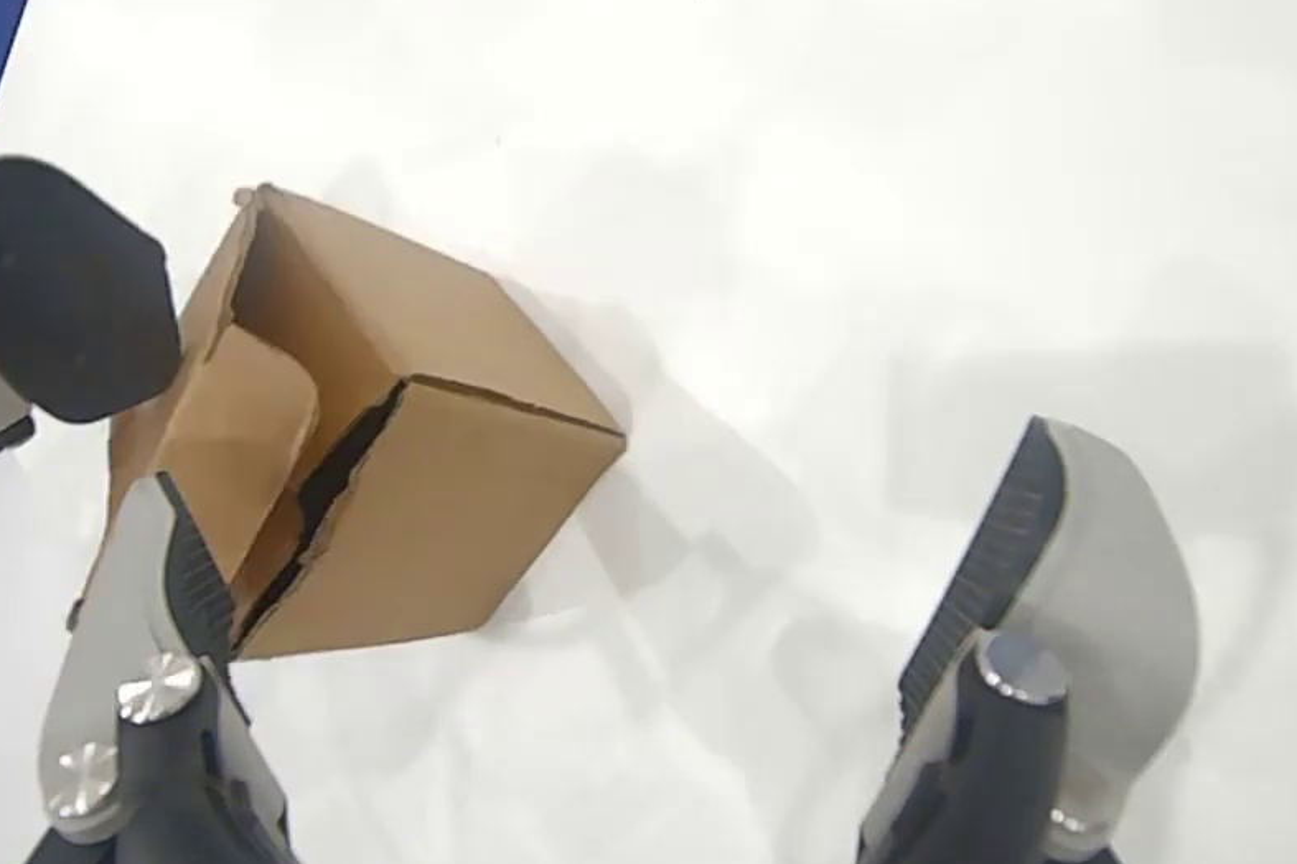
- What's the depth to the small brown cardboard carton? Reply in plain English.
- 6.1 inches.
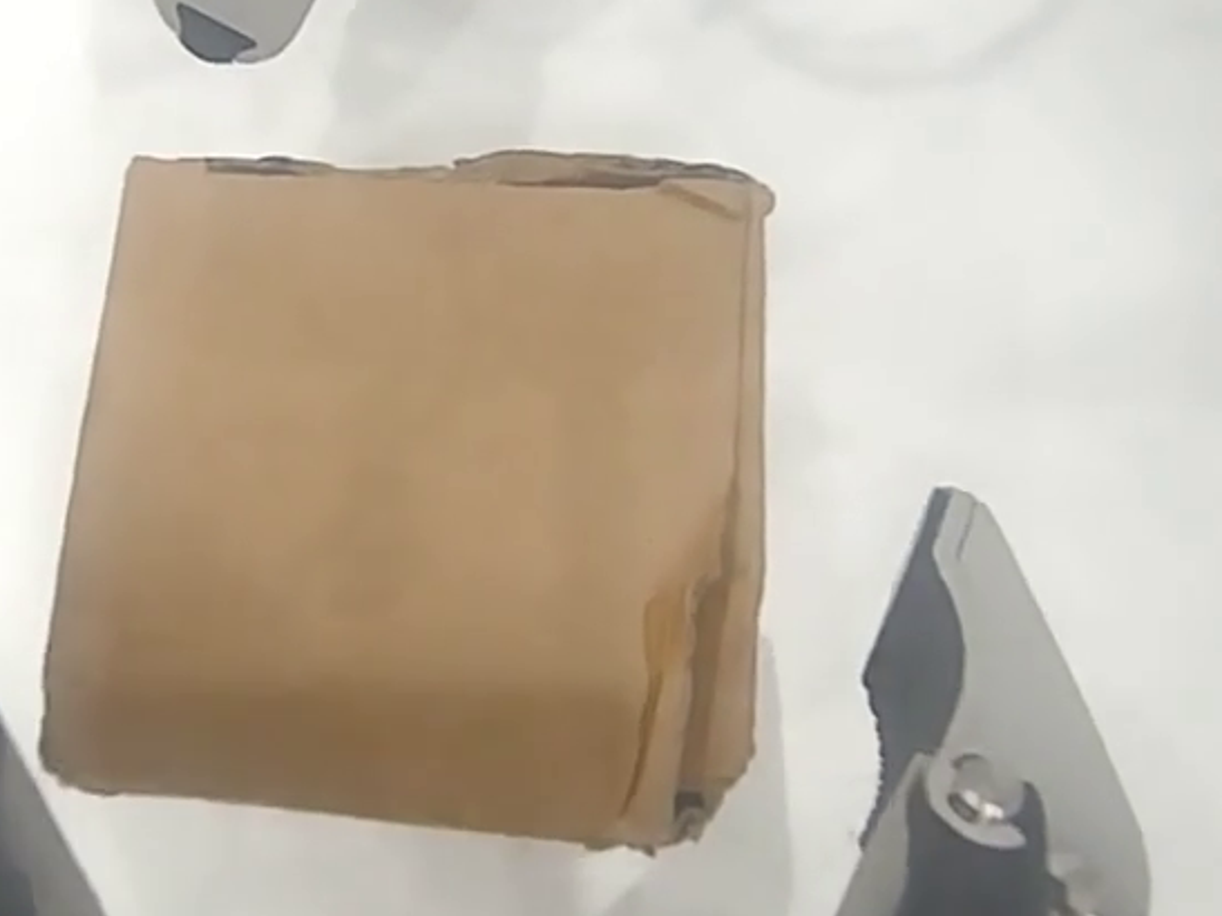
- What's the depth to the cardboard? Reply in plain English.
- 5.0 inches.
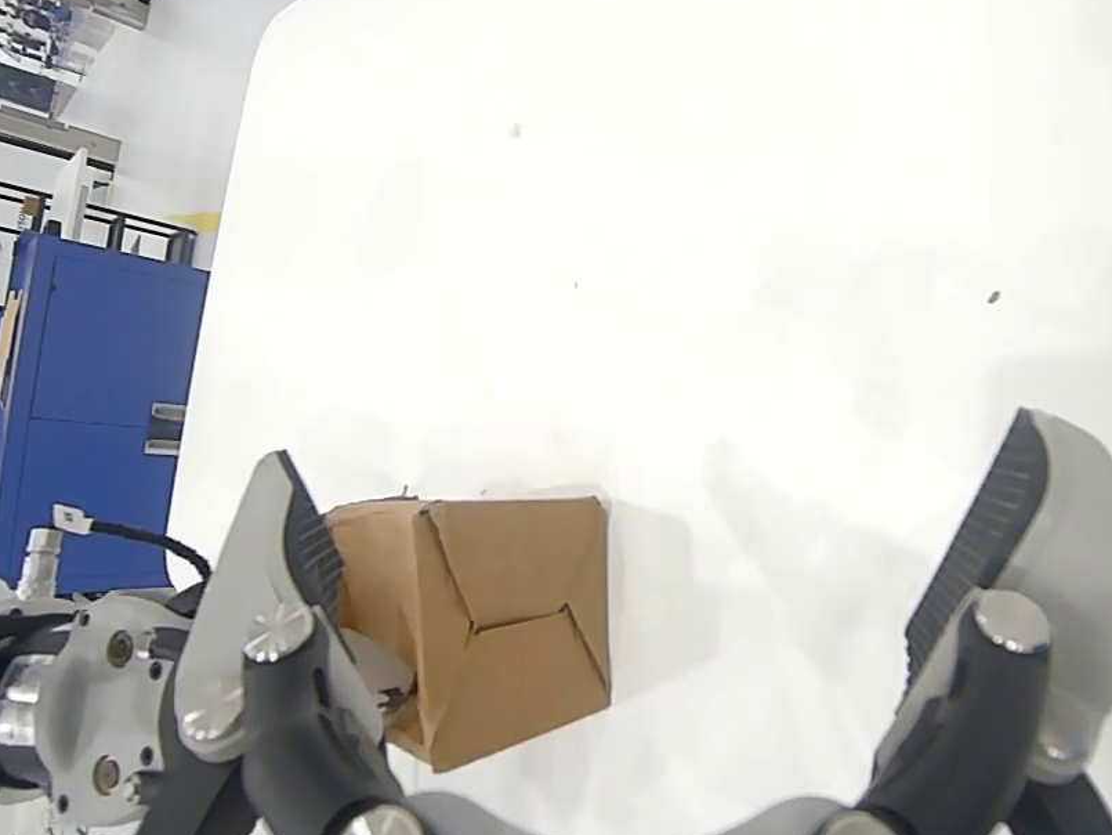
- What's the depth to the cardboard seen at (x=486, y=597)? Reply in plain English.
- 8.6 inches.
